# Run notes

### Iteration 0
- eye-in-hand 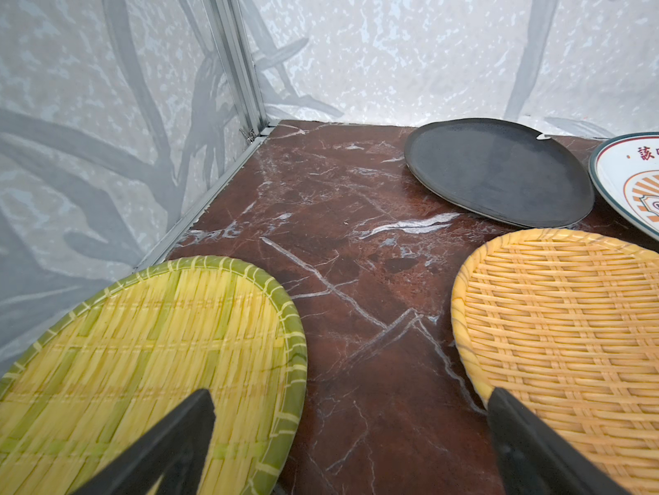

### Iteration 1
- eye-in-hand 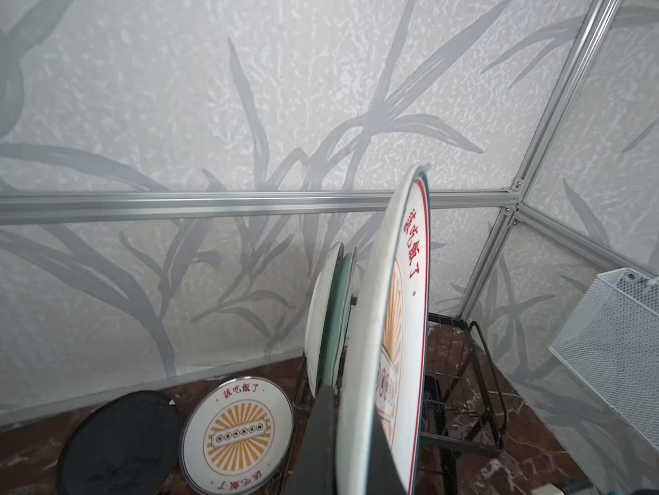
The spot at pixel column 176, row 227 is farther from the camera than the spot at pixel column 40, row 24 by 6.2 in.
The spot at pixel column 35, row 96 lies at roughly 14.1 in from the camera.
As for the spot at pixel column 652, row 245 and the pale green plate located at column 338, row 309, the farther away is the spot at pixel column 652, row 245.
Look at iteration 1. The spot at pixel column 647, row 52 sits 17.1 in from the camera.
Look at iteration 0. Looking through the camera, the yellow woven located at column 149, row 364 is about 7.1 in away.
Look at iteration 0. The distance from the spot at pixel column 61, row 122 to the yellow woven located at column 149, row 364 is 8.4 in.
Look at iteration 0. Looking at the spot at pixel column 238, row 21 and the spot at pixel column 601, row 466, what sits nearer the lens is the spot at pixel column 601, row 466.
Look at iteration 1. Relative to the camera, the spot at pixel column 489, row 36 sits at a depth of 18.3 in.
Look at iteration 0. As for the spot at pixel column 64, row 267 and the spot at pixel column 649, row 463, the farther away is the spot at pixel column 64, row 267.
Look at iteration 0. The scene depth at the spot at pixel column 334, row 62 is 15.5 in.
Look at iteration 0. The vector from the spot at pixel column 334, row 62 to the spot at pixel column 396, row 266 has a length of 12.3 in.
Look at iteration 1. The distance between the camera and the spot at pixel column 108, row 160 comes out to 16.2 in.
